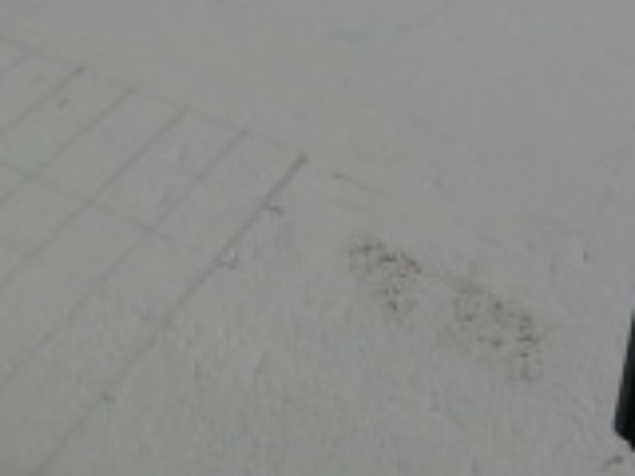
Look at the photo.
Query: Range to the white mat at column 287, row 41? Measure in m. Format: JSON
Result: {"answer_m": 0.285}
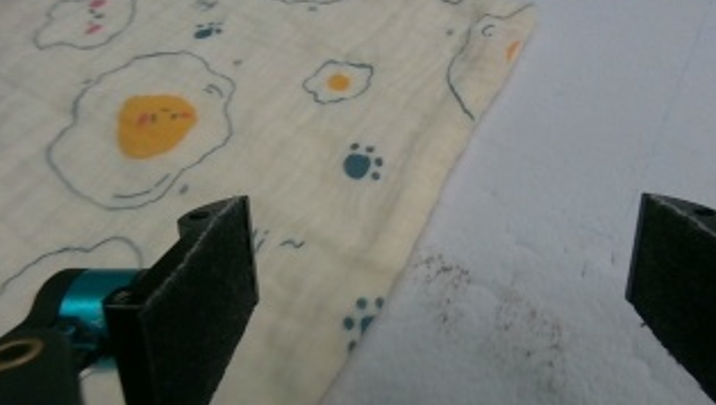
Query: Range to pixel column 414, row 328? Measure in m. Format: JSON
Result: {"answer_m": 0.136}
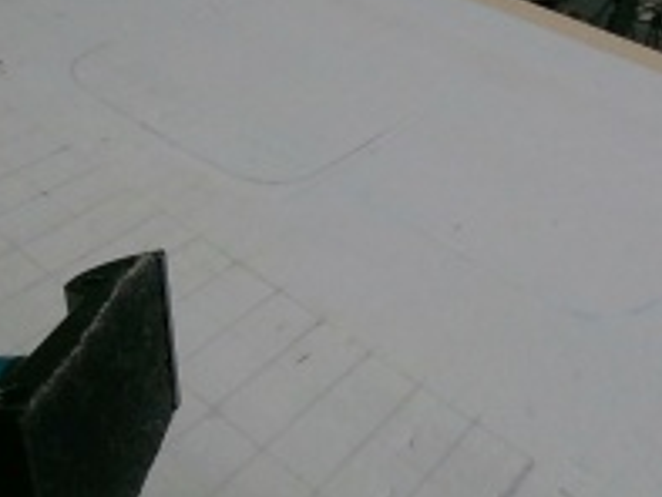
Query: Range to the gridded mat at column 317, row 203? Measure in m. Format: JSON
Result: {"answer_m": 0.283}
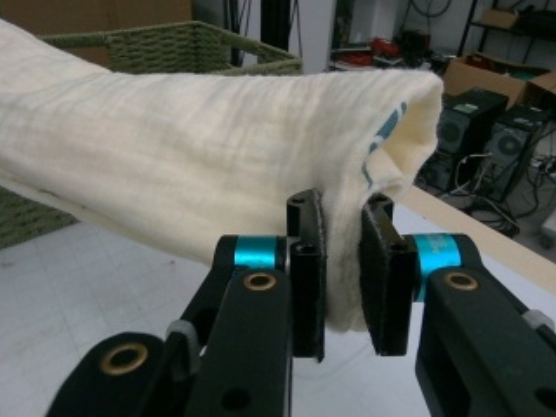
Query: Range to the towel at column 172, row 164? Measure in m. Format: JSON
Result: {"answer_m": 0.131}
